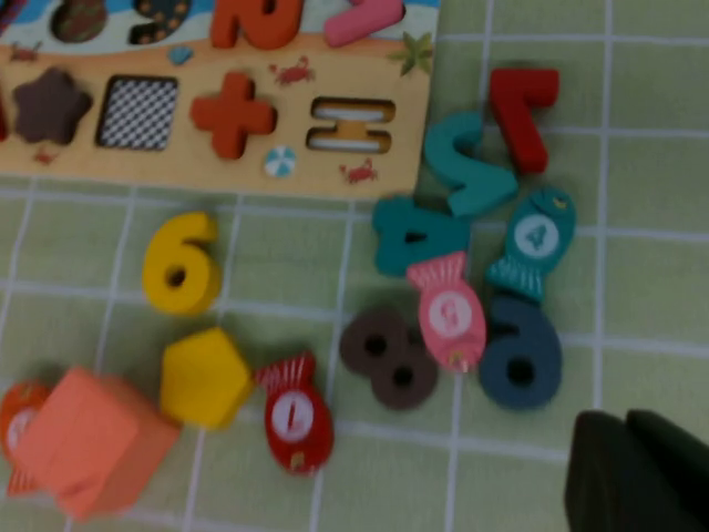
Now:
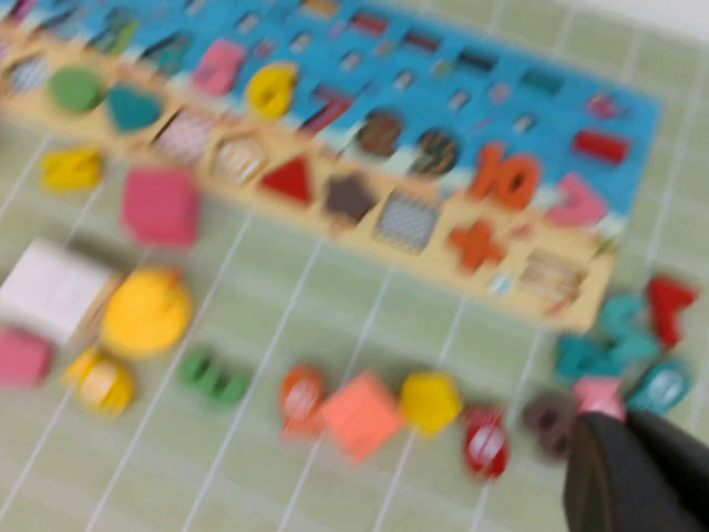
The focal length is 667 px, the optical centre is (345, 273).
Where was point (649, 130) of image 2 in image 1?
out of view
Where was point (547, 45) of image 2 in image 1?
out of view
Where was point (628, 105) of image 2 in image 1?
out of view
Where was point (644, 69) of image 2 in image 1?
out of view
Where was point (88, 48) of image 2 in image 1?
out of view
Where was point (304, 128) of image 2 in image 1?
out of view
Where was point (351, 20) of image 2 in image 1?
out of view
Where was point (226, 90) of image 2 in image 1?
out of view
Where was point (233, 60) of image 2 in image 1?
out of view
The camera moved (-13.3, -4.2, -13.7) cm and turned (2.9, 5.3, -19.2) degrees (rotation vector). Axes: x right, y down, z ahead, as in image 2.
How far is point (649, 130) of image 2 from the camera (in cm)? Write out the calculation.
Same point in image 1: out of view, so can't triangulate
Estimated depth ≈ 46.7 cm
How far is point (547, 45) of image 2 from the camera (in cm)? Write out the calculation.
Same point in image 1: out of view, so can't triangulate
Estimated depth ≈ 48.5 cm
